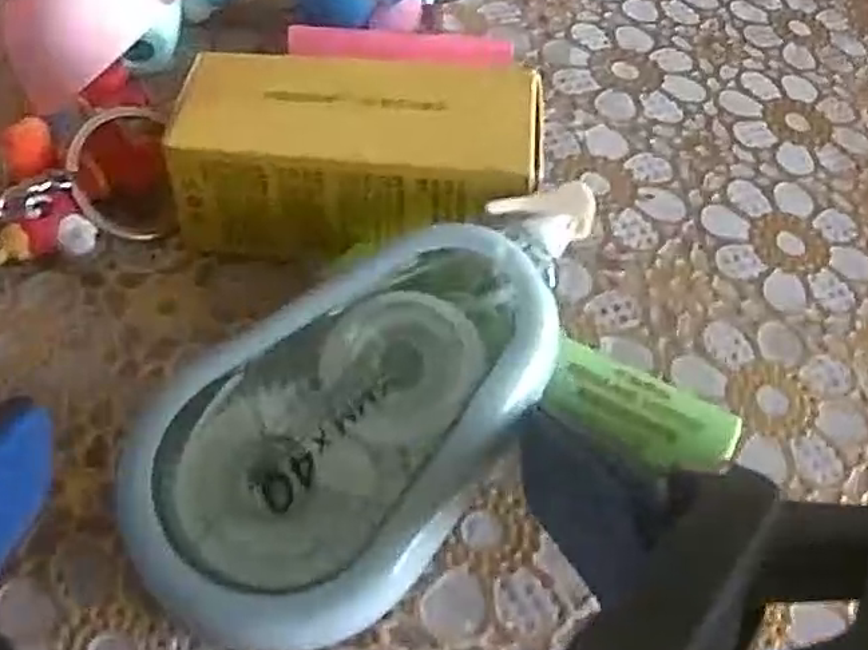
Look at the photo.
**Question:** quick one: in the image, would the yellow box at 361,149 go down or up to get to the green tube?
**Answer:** down

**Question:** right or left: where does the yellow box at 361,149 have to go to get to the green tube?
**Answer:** right

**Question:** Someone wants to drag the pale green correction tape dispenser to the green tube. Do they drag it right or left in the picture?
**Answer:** right

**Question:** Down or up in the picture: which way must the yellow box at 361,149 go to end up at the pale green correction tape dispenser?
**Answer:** down

